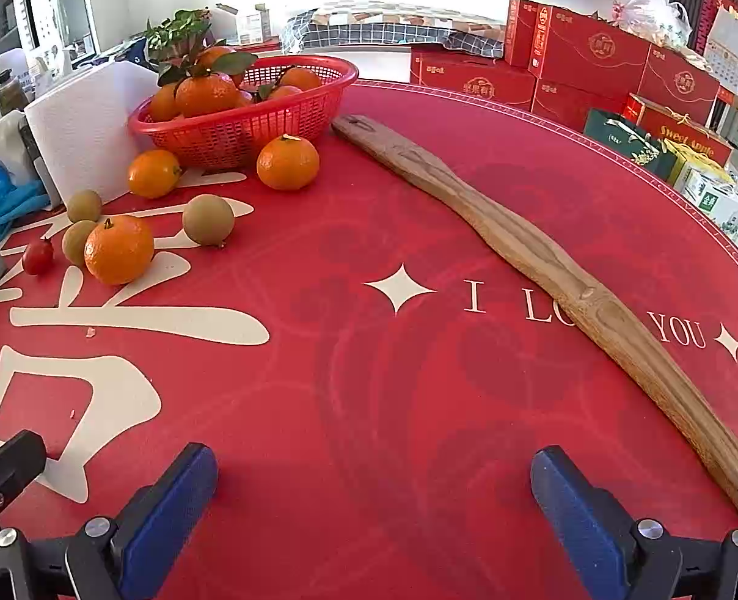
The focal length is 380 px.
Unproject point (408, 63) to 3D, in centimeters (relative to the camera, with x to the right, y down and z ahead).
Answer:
(15.8, -96.1, 129.7)

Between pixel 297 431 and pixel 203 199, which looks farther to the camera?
pixel 203 199

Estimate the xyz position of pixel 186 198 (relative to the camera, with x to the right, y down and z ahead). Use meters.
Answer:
(-0.125, -0.072, 0.231)

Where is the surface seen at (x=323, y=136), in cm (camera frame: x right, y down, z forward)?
(-3.7, -13.5, 28.8)

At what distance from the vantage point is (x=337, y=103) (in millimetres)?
263

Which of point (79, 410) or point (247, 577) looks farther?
point (79, 410)

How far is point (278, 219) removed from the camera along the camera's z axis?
0.21 metres

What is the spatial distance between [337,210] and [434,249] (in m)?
0.06

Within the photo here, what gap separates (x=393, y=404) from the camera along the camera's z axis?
13.4cm

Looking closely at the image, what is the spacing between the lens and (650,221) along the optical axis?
0.733ft

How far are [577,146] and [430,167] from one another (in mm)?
179

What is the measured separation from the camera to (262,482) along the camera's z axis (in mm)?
113

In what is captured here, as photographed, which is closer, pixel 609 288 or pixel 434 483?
pixel 434 483

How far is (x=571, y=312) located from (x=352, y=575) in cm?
14.4

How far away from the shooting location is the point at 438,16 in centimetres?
118.0

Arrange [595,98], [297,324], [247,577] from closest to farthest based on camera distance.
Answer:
[247,577]
[297,324]
[595,98]

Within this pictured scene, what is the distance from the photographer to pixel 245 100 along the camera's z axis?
242 mm

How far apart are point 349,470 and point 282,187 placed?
0.17 m

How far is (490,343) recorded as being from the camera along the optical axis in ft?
0.50

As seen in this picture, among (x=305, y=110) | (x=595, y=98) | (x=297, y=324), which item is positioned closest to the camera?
(x=297, y=324)

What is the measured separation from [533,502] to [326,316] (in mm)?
112

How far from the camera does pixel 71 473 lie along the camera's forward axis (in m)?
0.11

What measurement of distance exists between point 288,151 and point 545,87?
50.82 inches
